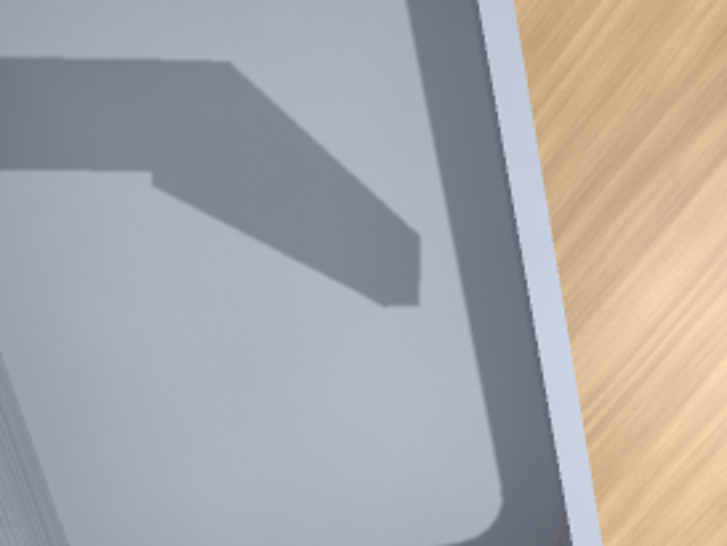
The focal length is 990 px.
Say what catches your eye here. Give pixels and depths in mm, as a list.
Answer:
- tray (206, 257): 230 mm

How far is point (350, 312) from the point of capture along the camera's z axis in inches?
9.07

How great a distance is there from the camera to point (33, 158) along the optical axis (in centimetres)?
22.8

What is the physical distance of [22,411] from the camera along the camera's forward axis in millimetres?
242

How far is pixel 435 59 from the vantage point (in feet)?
0.71

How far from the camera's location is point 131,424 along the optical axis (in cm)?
24.1

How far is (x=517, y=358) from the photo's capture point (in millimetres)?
229

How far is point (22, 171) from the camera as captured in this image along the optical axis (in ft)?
0.75
